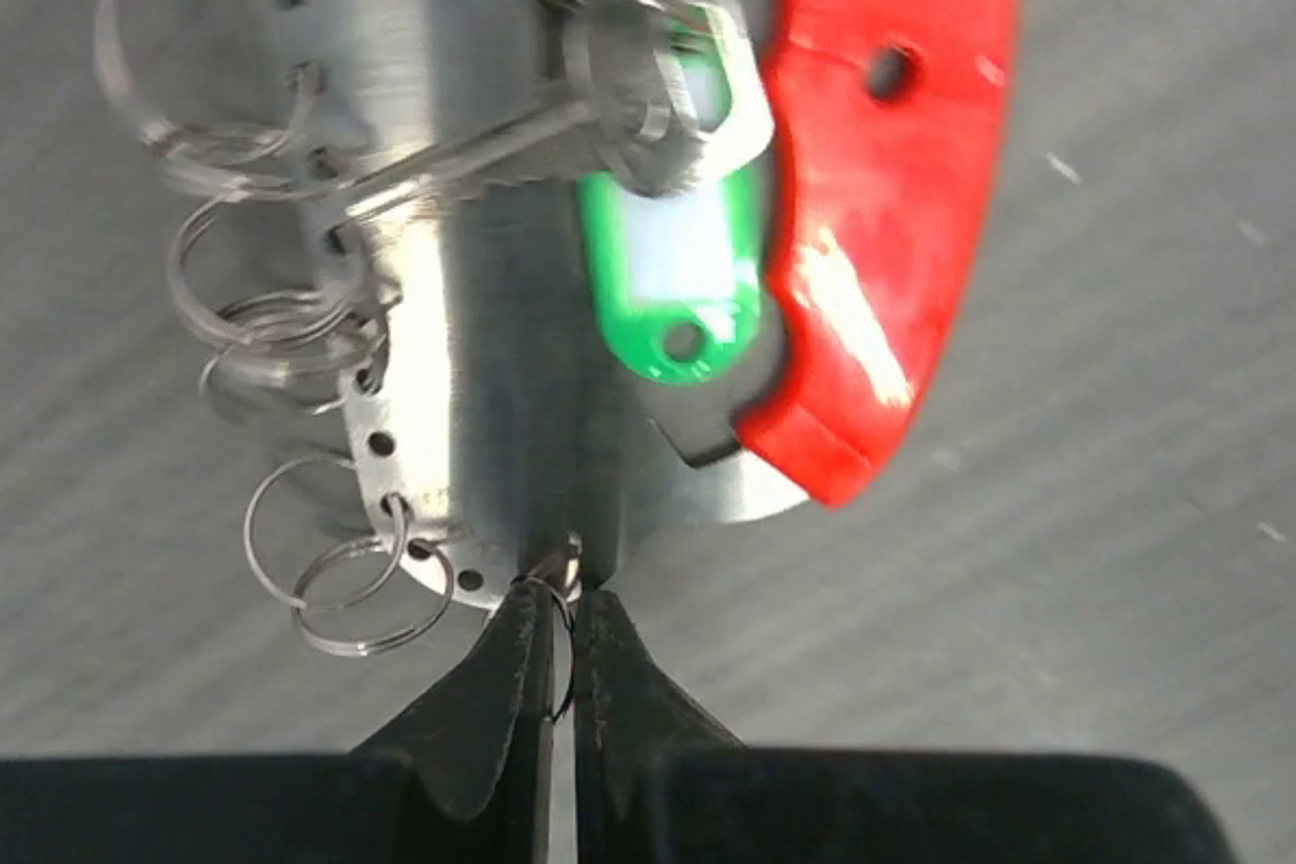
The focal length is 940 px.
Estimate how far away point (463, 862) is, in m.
0.047
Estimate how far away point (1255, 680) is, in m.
0.152
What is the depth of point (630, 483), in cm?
13.8
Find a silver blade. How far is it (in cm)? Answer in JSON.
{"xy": [469, 157], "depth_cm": 11.5}
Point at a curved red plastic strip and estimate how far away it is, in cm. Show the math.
Pixel: (871, 222)
Edge pixels: (776, 218), (979, 240)
Size in the image = √((979 − 776)² + (240 − 218)²) = 204 px
Actual size ≈ 2.5 cm
Depth = focal length × actual size / size in the image = 940 × 2.5 / 204 = 11.5 cm
